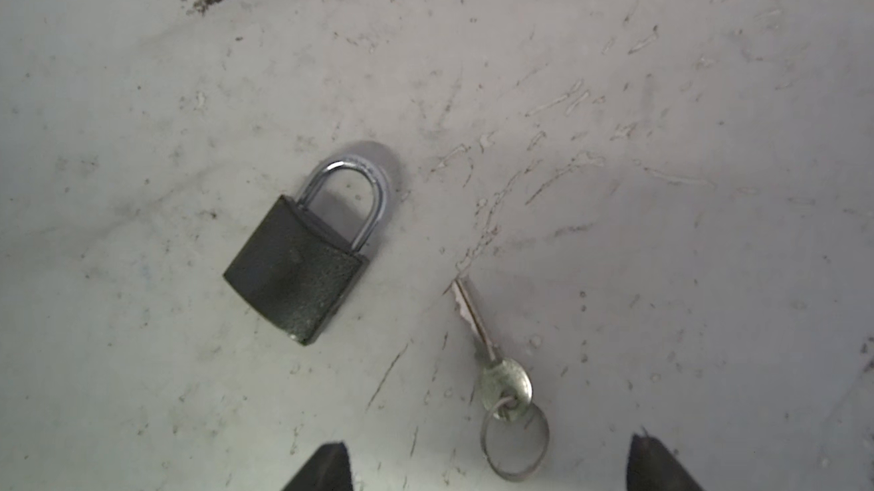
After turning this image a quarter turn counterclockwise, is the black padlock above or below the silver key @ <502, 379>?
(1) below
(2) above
1
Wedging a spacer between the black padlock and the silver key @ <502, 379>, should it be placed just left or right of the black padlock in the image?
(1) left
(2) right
2
